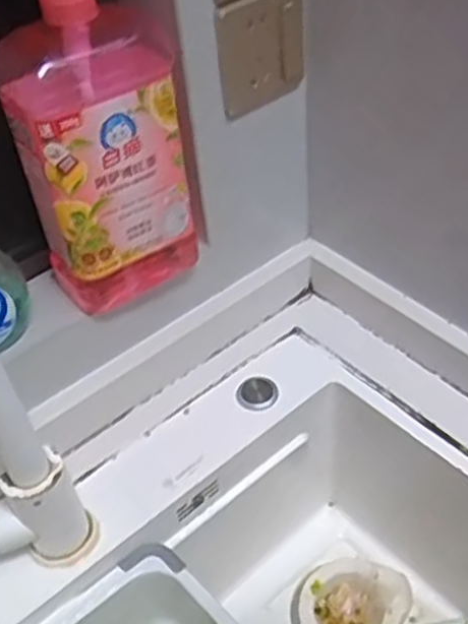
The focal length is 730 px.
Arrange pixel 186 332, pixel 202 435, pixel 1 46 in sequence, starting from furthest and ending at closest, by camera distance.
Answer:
pixel 186 332 > pixel 202 435 > pixel 1 46

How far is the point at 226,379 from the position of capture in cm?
70.2

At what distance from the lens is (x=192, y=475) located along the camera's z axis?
62.3 centimetres

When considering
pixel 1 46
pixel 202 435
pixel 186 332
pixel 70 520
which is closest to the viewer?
pixel 1 46

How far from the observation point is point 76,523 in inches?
22.62

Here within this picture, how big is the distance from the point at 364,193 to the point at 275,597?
1.418 feet

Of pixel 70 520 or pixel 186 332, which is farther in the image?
pixel 186 332

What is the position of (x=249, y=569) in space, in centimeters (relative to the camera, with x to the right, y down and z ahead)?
(1.7, 28.4, 80.1)

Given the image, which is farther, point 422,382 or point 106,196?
point 422,382

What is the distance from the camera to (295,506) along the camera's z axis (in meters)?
0.822

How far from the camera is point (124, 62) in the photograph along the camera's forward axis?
0.547 meters

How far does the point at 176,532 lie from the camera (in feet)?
2.054

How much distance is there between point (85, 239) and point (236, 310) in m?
0.230

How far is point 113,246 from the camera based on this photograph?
0.577 metres

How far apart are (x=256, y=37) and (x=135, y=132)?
0.123 m

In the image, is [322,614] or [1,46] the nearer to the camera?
[1,46]

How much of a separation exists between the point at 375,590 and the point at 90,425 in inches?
13.60

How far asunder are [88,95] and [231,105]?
0.409 feet

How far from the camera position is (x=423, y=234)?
737 mm

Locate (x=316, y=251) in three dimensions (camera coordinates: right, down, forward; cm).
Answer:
(8.5, -6.2, 75.0)

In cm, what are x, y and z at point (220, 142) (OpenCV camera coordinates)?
(-1.3, -17.1, 74.7)

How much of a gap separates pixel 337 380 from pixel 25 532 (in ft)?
1.002

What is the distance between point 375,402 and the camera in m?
0.669
